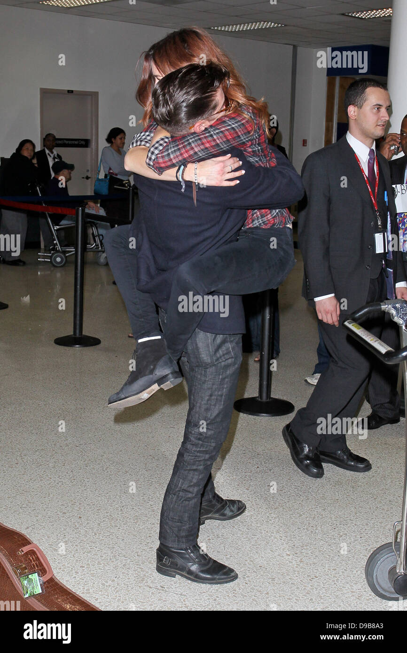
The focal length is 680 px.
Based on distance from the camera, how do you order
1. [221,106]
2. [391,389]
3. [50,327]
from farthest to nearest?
[50,327]
[391,389]
[221,106]

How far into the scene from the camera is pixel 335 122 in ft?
49.6

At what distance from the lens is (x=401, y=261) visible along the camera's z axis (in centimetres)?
306

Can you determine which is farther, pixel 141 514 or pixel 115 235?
pixel 141 514

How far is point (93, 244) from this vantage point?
10.3 meters

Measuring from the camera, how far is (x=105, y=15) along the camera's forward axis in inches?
439

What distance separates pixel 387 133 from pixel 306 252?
1949mm

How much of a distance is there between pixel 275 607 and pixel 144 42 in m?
11.7

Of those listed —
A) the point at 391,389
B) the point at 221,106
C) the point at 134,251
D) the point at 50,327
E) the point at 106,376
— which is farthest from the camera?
the point at 50,327

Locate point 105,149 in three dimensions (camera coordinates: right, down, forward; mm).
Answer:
(-1373, -2491, 9617)

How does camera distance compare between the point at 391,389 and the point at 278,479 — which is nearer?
the point at 278,479

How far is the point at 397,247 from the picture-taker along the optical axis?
9.89 ft

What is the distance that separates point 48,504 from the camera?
2.73 meters

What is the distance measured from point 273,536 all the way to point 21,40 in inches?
393

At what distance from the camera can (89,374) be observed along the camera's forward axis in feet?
14.8

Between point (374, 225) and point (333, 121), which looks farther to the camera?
point (333, 121)

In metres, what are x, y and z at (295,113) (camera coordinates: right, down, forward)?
(1.99, -4.61, 14.78)

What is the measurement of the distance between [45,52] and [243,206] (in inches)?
403

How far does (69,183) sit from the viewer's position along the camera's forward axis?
1192 centimetres

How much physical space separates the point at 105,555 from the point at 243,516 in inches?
23.7

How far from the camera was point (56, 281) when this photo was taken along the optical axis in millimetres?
7859

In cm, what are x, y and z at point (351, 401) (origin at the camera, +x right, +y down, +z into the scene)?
(67, 34, 308)

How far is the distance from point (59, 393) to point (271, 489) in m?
1.67
